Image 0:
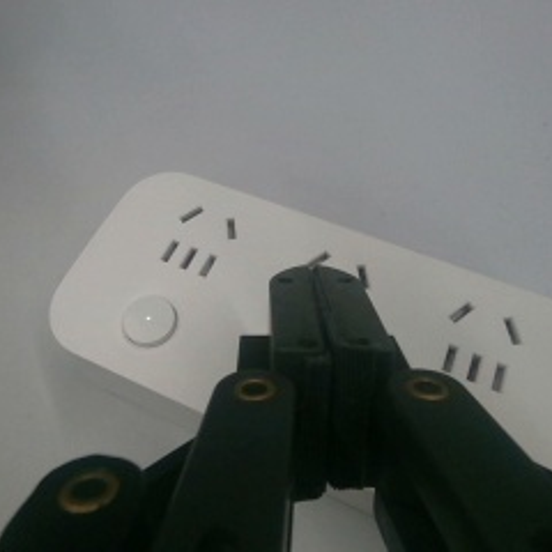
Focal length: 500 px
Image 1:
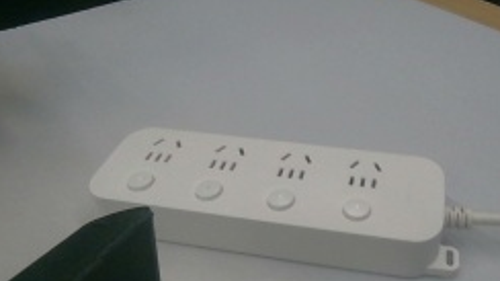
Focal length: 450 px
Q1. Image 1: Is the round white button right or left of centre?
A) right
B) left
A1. A) right

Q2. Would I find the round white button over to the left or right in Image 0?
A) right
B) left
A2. B) left

